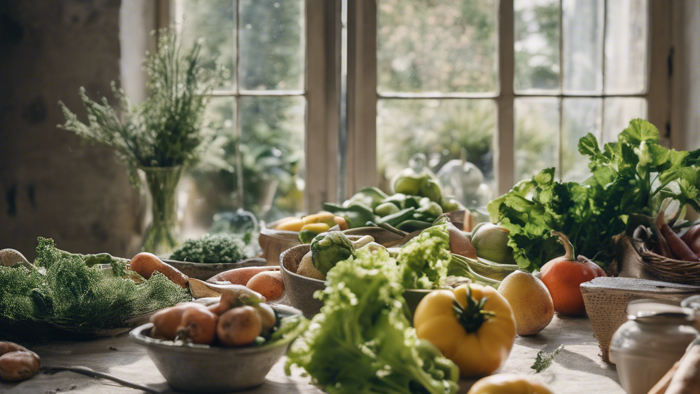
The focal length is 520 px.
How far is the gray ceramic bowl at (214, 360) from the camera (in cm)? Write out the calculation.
Edge pixels: (129, 338), (301, 313)
Actual span ≈ 22.2 cm
Apparent span = √((301 - 129)² + (338 - 313)²) = 174 px
Depth = focal length · actual span / apparent span = 520 · 22.2 / 174 = 66.3 cm
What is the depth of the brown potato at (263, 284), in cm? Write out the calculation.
Edge pixels: (245, 286), (284, 286)
Actual span ≈ 8.3 cm
Apparent span = 284 - 245 = 39 px
Depth = focal length · actual span / apparent span = 520 · 8.3 / 39 = 110.7 cm
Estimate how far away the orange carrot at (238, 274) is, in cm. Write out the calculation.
Edge pixels: (205, 280), (278, 271)
Actual span ≈ 16.9 cm
Apparent span = √((278 - 205)² + (280 - 271)²) = 74 px
Depth = focal length · actual span / apparent span = 520 · 16.9 / 74 = 118.8 cm
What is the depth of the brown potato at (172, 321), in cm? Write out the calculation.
Edge pixels: (154, 337), (190, 301)
Actual span ≈ 6.7 cm
Apparent span = √((190 - 154)² + (337 - 301)²) = 51 px
Depth = focal length · actual span / apparent span = 520 · 6.7 / 51 = 68.3 cm
